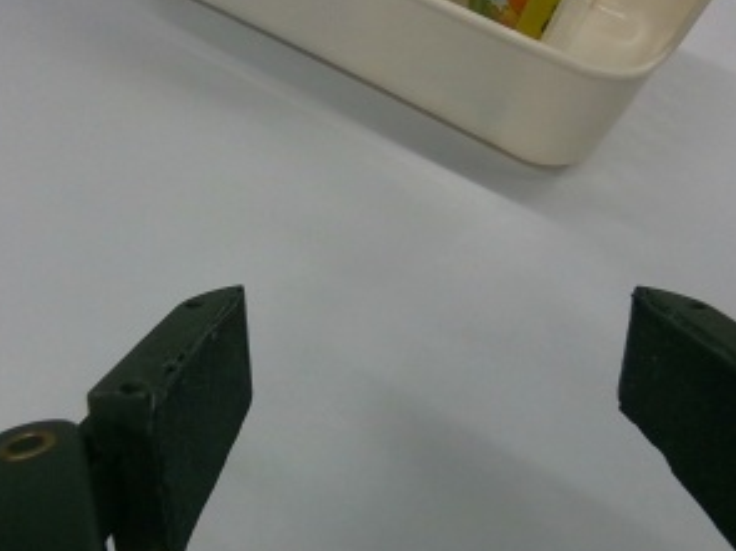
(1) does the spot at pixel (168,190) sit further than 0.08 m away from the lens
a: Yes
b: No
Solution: a
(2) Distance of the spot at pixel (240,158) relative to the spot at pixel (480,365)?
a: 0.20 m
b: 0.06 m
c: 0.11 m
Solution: c
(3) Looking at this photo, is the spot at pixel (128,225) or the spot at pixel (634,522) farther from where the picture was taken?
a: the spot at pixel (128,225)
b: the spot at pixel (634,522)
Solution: a
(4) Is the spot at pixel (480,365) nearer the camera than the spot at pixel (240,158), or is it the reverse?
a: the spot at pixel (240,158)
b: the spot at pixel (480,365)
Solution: b
